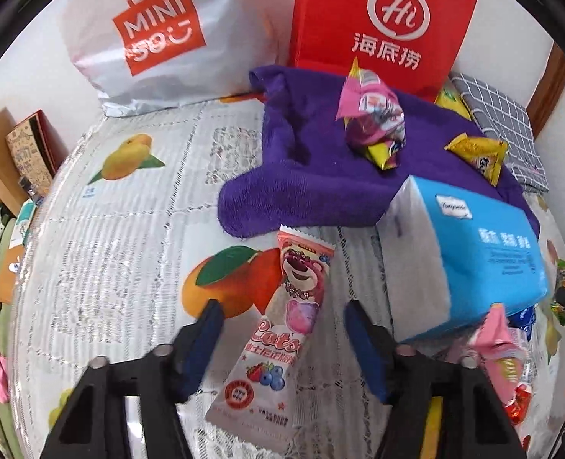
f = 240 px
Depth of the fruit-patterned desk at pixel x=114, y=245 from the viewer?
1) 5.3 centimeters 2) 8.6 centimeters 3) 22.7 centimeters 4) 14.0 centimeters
4
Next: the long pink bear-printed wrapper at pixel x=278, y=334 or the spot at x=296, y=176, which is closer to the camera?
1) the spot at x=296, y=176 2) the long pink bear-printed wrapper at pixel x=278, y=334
2
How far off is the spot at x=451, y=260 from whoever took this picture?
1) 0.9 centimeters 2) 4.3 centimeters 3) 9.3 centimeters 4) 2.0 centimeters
3
